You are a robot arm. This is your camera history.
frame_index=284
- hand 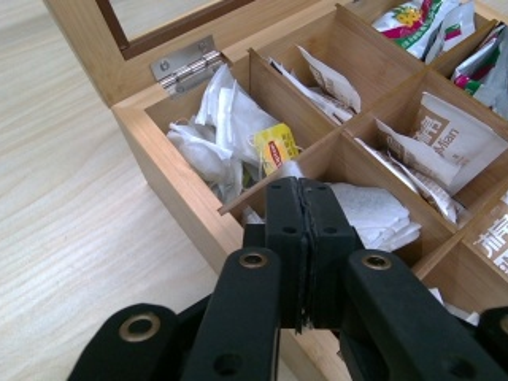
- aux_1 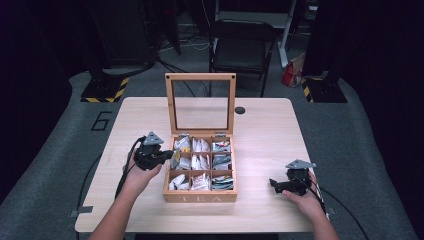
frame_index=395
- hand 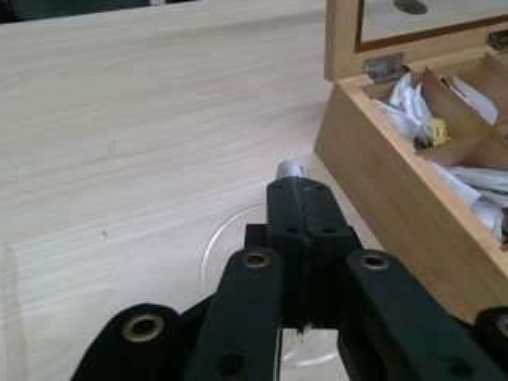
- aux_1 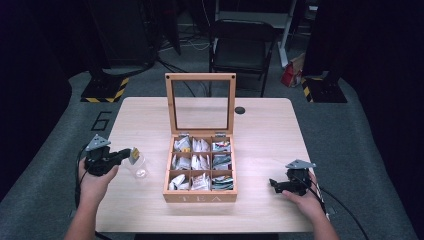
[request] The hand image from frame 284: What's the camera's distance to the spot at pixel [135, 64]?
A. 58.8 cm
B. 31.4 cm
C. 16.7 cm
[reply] C
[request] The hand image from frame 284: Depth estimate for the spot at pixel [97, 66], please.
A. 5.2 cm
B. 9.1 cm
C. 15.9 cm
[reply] C
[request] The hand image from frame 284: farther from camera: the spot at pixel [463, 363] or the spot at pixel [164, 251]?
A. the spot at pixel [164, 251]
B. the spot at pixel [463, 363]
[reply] A
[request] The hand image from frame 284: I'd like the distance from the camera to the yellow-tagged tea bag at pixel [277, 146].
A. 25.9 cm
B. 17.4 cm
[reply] B
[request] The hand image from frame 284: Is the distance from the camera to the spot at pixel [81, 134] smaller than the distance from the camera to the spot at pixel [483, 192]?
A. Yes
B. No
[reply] B
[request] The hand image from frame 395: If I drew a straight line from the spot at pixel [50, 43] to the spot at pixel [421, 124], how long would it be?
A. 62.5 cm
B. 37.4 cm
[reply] B
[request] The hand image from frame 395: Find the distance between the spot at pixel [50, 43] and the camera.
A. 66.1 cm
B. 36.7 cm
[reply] B
